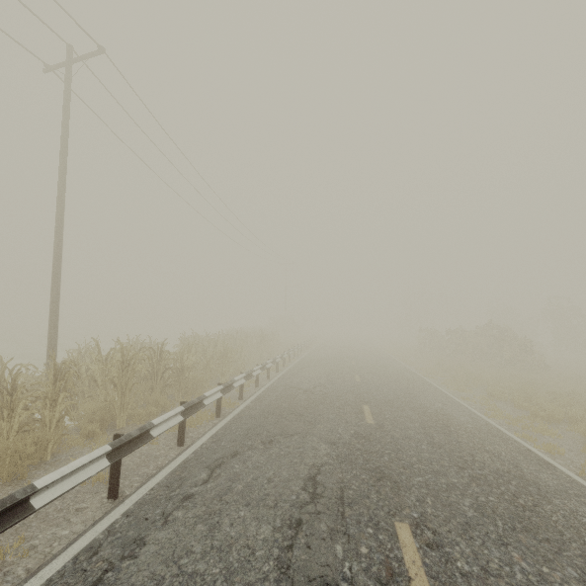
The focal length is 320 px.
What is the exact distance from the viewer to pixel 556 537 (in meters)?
3.98

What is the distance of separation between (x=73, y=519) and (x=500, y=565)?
516 centimetres

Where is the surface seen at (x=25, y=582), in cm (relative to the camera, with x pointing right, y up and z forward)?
(-256, -279, 296)

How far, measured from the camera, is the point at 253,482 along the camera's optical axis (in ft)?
15.9

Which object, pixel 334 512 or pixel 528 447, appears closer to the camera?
pixel 334 512

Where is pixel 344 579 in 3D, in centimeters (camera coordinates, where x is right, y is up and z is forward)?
(50, -283, 306)

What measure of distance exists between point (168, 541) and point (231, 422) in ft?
14.1

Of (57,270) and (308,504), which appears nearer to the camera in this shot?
(308,504)

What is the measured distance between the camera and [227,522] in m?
3.88

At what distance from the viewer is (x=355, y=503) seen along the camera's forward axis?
4387 millimetres

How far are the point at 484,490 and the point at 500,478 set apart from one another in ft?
2.50

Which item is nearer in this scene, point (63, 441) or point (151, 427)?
point (151, 427)

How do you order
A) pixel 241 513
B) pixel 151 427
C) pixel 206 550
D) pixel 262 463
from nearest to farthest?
pixel 206 550
pixel 241 513
pixel 151 427
pixel 262 463

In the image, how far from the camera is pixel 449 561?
339cm

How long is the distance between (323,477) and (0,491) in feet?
16.0

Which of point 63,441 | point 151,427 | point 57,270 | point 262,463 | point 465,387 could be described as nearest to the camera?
point 151,427

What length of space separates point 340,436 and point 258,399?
3.82m

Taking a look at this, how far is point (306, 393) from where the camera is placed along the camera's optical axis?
11043mm

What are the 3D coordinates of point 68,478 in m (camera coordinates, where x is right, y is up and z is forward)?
(-2.56, -2.14, 3.56)

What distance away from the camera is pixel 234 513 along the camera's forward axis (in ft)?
13.3

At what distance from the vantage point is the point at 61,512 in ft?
13.9

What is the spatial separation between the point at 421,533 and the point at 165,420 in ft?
13.6

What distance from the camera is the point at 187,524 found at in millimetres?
3822
